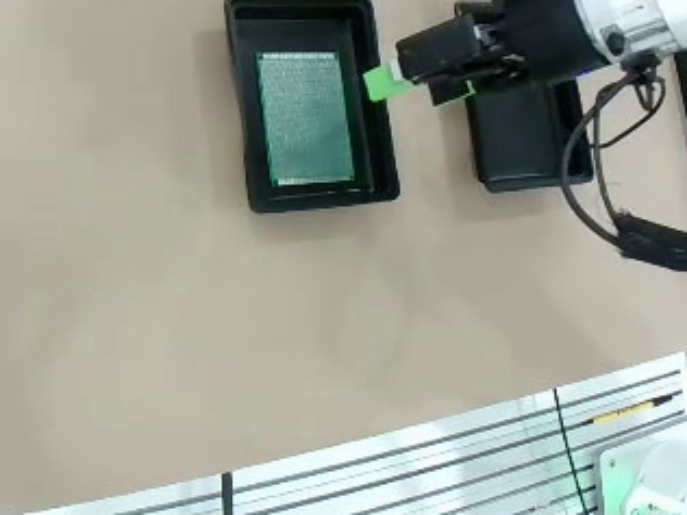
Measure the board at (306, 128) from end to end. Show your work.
True size ≈ 11.9 cm
Opposite edges: (297, 53), (314, 182)
Size in the image = √((314 − 297)² + (182 − 53)²) = 130 px
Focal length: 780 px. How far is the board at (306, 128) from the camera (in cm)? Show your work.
Depth = focal length × true size ÷ size in the image = 780 × 11.9 ÷ 130 = 71.4 cm
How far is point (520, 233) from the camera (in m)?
0.766
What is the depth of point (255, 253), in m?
0.665
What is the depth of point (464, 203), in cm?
74.2
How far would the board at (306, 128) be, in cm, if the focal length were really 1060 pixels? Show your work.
Depth = focal length × true size ÷ size in the image = 1060 × 11.9 ÷ 130 = 97.0 cm
